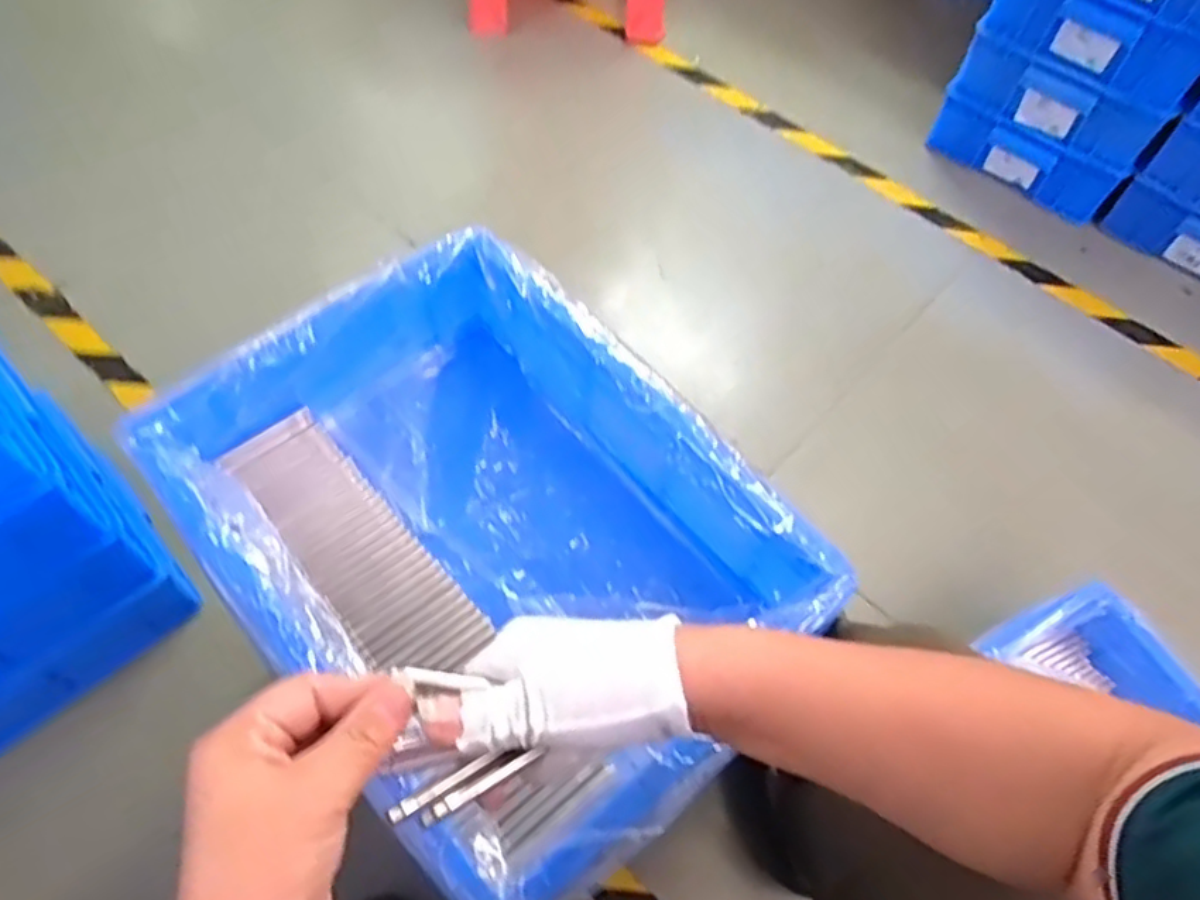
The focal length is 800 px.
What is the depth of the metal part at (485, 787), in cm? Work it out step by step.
Opposite edges: (421, 821), (539, 750)
True size: about 5.9 cm
Size in pixels = sqrt((539 - 421)^2 + (821 - 750)^2) = 138 px
Depth = focal length * true size / size in pixels = 800 * 5.9 / 138 = 34.2 cm
